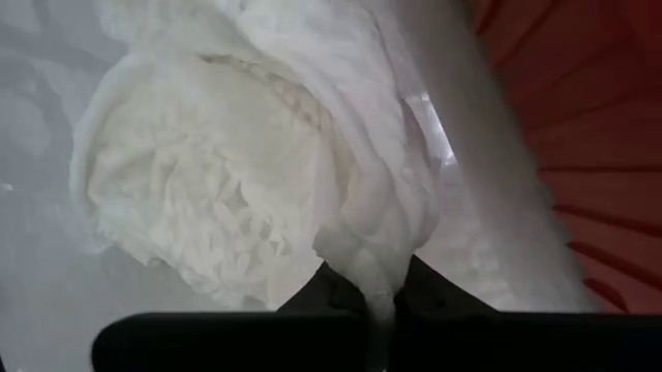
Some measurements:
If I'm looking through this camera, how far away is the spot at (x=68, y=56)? Approx. 38.3 cm.
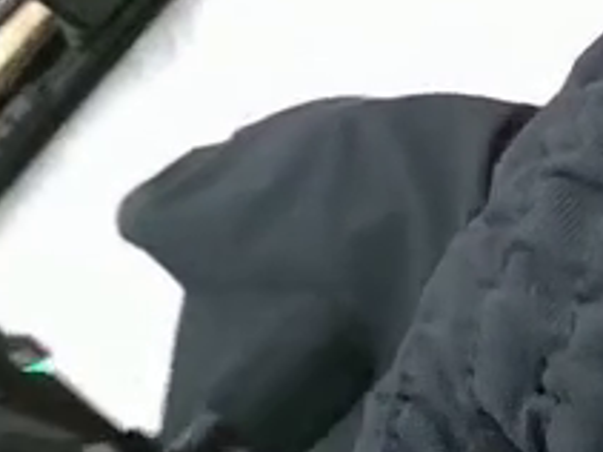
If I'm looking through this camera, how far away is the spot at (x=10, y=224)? Approx. 59.5 cm.
